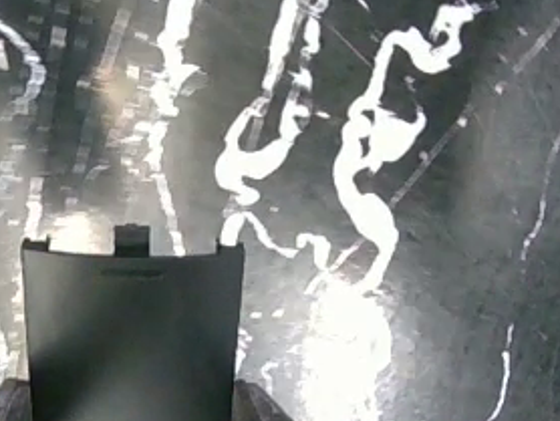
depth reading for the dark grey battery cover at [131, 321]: 13.4 cm
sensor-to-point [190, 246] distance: 28.8 cm
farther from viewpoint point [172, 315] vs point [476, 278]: point [476, 278]
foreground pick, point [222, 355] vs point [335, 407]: point [222, 355]
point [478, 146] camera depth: 26.9 cm
